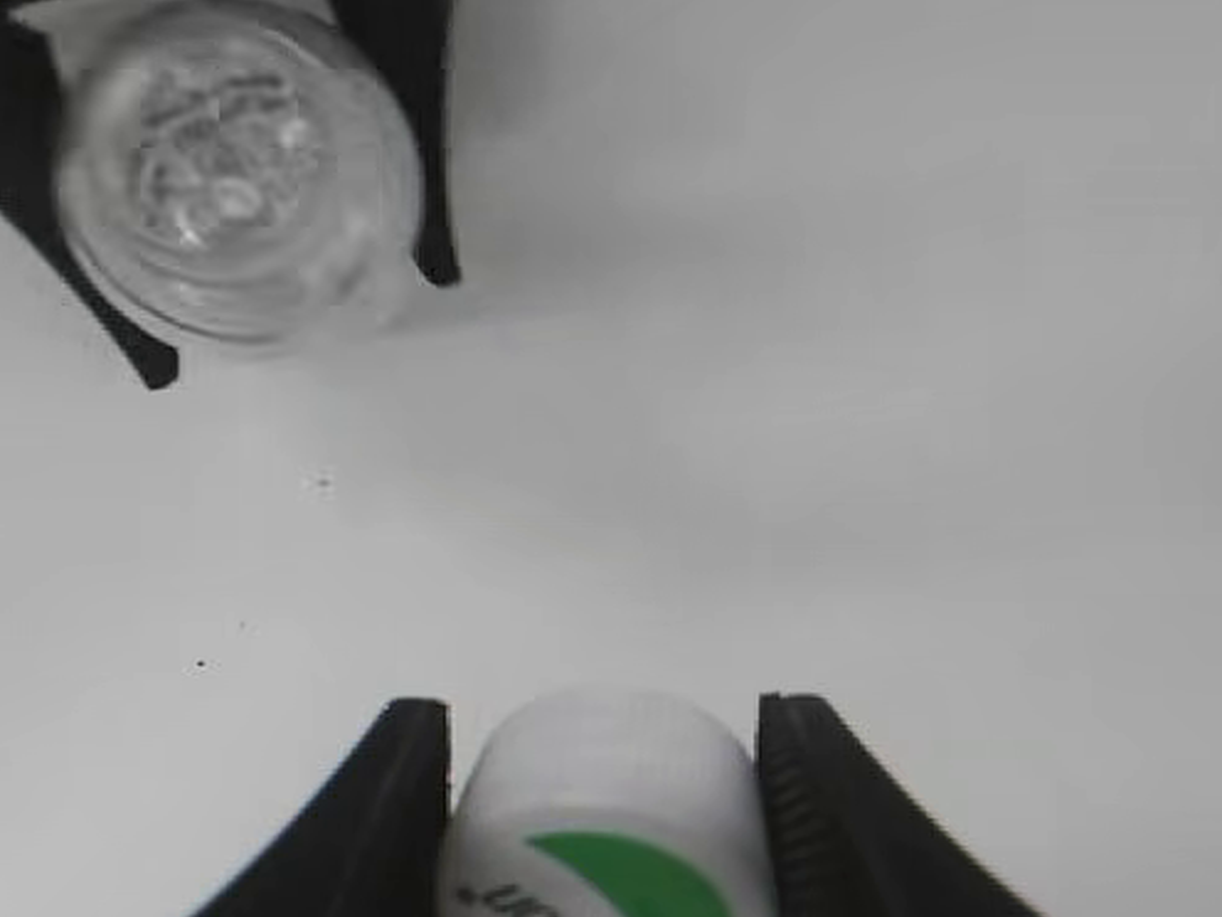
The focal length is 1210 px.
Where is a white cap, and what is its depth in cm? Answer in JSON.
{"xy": [602, 868], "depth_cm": 9.6}
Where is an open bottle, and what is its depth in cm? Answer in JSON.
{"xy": [237, 166], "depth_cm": 19.5}
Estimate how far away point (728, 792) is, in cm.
9.9
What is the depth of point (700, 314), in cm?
31.8
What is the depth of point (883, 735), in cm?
34.6
